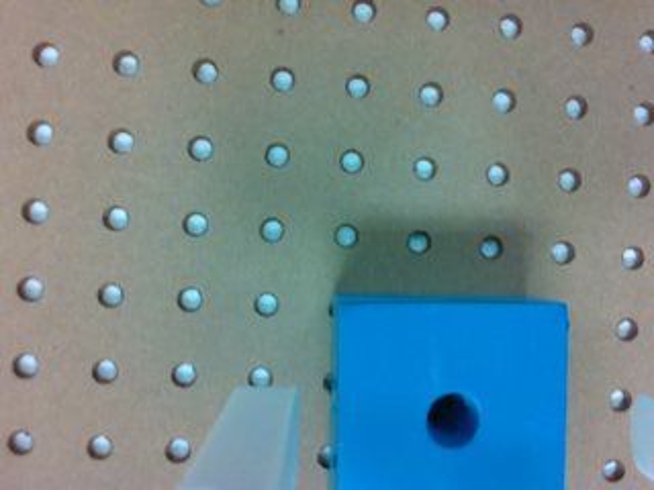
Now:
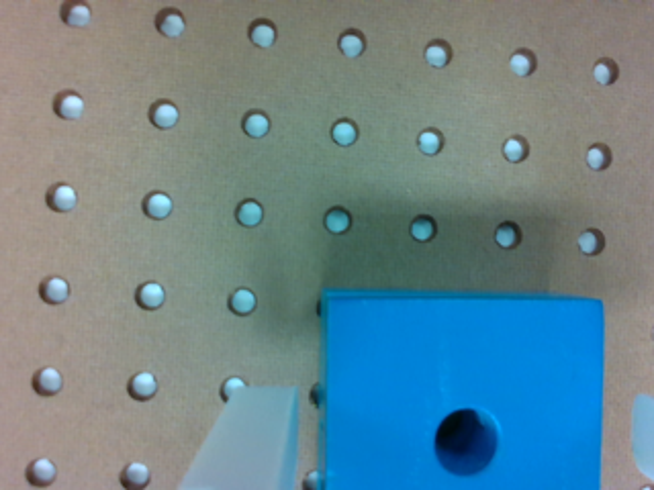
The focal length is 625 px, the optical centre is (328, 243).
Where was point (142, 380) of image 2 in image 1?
[183, 370]
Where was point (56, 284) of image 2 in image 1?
[111, 290]
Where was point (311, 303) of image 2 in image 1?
[324, 305]
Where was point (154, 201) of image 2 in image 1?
[192, 220]
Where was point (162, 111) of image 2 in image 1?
[198, 145]
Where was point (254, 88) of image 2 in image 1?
[275, 125]
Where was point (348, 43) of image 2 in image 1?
[355, 86]
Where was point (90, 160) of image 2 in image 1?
[140, 187]
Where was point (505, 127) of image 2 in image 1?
[489, 156]
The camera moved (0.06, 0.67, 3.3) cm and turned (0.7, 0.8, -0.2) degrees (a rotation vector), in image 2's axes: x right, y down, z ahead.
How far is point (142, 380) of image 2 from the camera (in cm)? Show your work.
Match in image 1: (183, 370)
Lens distortion: small
With the camera's turn undone = (183, 370) rotated by (-0.7, -0.8, 0.2) degrees = (173, 378)
Disparity in x = 173 − 142 = 31 px
Pixels from centre = 173 − 328 = -155 px
Depth = (focal length × move right − pixels from centre × move ahead) ÷ disparity = (625 × 0.06 − (-155) × 3.3) ÷ 31 = (37.5 − (-511.5)) ÷ 31 = 549 ÷ 31 = 17.7 cm
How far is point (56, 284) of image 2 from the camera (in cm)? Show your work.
Match in image 1: (111, 290)
Lens distortion: small
With the camera's turn undone = (111, 290) rotated by (-0.7, -0.8, 0.2) degrees = (101, 297)
Disparity in x = 101 − 56 = 45 px
Pixels from centre = 101 − 328 = -227 px
Depth = (focal length × move right − pixels from centre × move ahead) ÷ disparity = (625 × 0.06 − (-227) × 3.3) ÷ 45 = (37.5 − (-749.1)) ÷ 45 = 786.6 ÷ 45 = 17.5 cm
